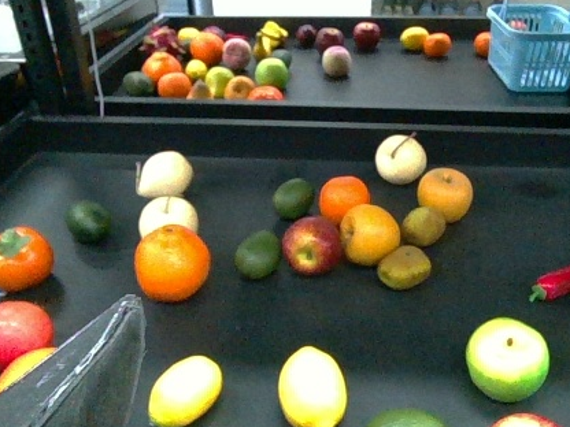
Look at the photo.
Prompt: Looking at a see-through print of this image from behind, is the red apple seen at <311, 240> to the left or right of the green apple seen at <506, 352>?
A. right
B. left
Response: A

Prompt: Which way should the wrist shift in the image, left or right, to go from hovering above the green apple seen at <506, 352> to hovering above the lemon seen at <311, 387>?
A. left
B. right
Response: A

